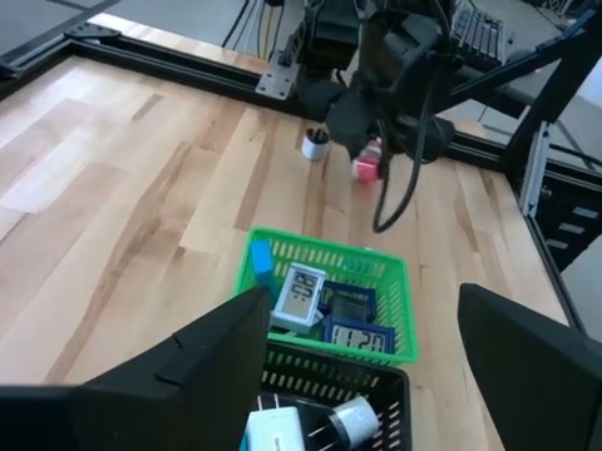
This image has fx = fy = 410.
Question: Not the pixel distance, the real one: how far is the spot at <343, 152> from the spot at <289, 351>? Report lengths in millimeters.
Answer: approx. 375 millimeters

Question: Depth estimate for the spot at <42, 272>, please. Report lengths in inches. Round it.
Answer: approx. 14 inches

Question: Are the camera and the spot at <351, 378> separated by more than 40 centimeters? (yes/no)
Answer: no

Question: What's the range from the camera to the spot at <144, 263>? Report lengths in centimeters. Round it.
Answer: approx. 39 centimeters

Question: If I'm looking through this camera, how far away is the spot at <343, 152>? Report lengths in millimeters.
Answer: approx. 608 millimeters

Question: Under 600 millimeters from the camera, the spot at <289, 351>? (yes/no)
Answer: yes

